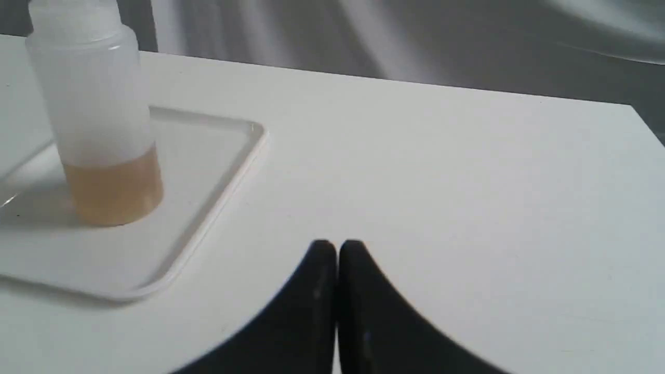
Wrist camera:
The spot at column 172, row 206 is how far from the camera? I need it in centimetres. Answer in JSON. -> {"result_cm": 40.5}
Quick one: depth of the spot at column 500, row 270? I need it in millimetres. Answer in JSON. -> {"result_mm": 378}
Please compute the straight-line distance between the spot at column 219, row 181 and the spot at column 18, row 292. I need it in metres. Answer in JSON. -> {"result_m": 0.182}
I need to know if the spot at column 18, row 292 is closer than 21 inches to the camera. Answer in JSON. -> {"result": true}
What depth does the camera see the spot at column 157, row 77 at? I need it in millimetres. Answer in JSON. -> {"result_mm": 621}
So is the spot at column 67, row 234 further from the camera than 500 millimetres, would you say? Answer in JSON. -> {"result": false}
